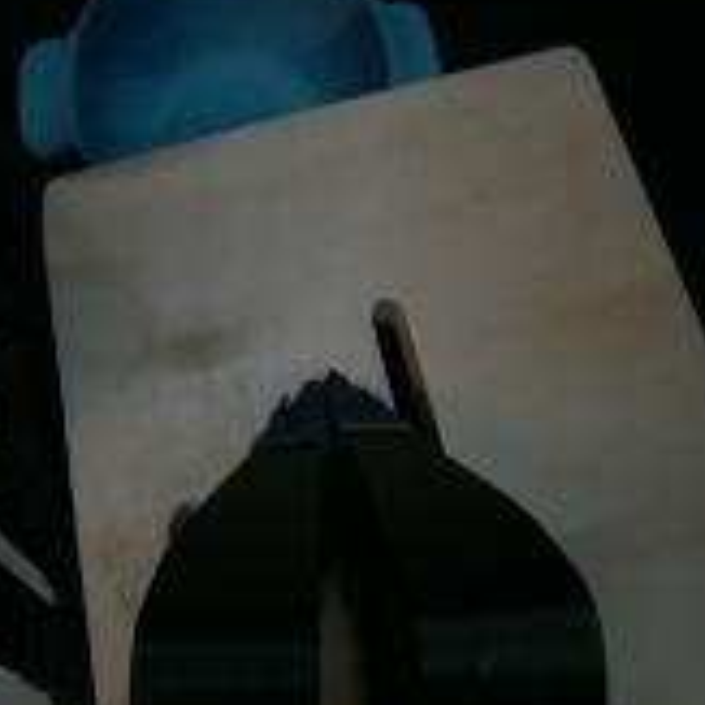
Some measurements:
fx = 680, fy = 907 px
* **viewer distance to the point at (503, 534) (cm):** 8.7
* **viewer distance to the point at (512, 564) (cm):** 8.2
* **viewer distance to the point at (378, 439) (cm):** 11.1
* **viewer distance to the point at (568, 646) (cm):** 7.4
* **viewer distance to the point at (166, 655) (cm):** 7.1
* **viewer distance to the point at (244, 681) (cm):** 7.1
